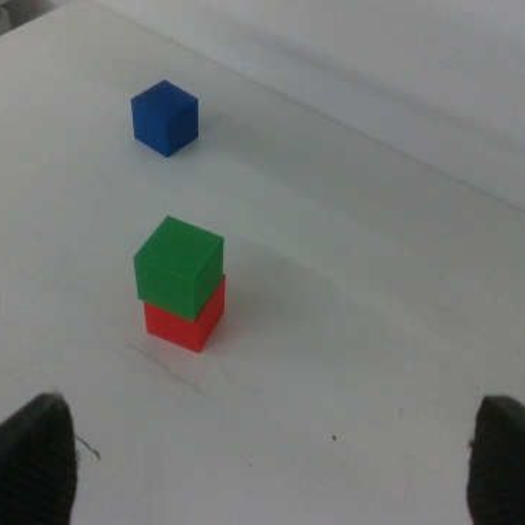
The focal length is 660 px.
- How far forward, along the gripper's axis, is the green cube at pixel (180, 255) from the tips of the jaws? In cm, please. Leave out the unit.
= 36.1
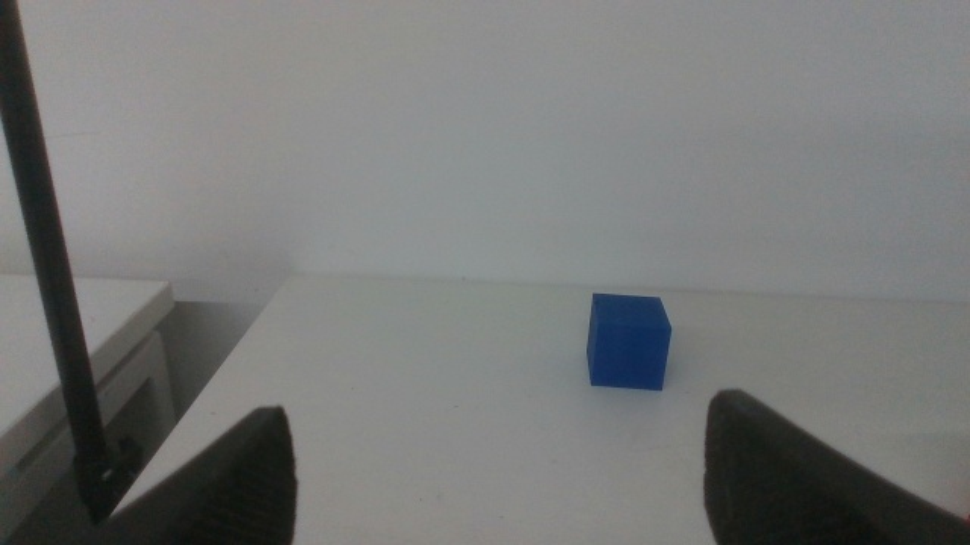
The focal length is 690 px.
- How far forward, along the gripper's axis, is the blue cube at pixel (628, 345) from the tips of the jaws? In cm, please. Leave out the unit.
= 33.4
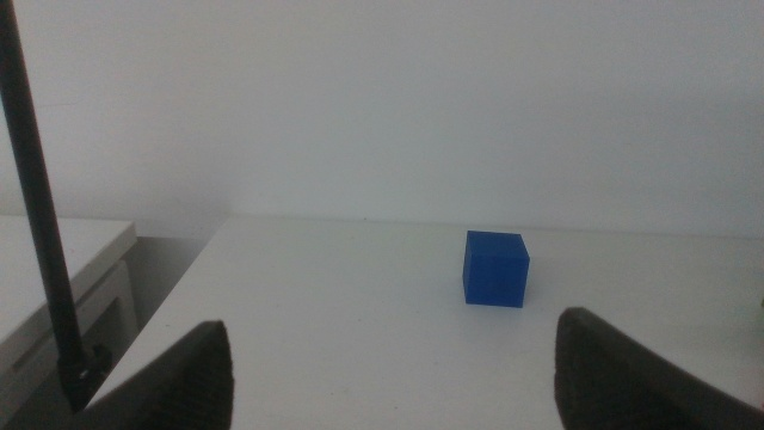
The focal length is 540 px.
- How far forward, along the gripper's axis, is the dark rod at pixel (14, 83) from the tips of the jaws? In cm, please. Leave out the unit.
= 28.8
